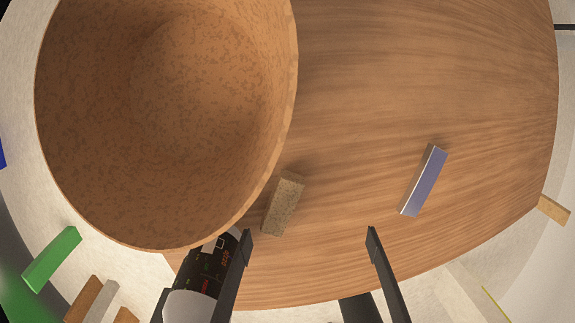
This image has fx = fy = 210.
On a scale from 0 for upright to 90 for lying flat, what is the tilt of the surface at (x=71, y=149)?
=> 4 degrees.
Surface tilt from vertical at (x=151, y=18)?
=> 19 degrees.
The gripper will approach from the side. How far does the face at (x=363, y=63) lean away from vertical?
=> 90 degrees.
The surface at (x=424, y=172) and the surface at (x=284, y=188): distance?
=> 14.1 centimetres.
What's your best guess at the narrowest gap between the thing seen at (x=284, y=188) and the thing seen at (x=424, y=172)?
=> 11.2 centimetres.
